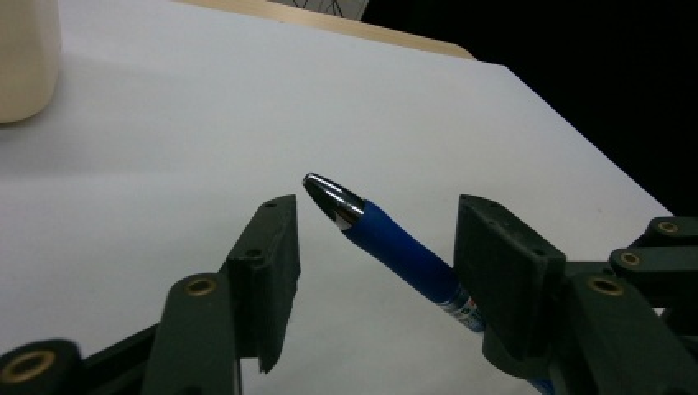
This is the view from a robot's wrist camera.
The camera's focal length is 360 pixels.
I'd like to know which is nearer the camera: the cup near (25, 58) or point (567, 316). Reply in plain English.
The cup near (25, 58) and point (567, 316) differ in depth, and the closer of them is point (567, 316).
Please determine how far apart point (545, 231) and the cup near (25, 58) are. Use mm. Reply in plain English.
The vector from point (545, 231) to the cup near (25, 58) has a length of 349mm.
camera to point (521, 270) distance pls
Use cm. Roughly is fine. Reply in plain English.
Point (521, 270) lies at roughly 7cm from the camera.
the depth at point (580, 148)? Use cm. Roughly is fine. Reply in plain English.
From the viewpoint of this photo, point (580, 148) is 46cm away.
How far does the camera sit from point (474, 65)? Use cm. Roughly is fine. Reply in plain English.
From the viewpoint of this photo, point (474, 65) is 52cm away.
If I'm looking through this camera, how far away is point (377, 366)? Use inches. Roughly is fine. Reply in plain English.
The estimated depth of point (377, 366) from the camera is 6in.
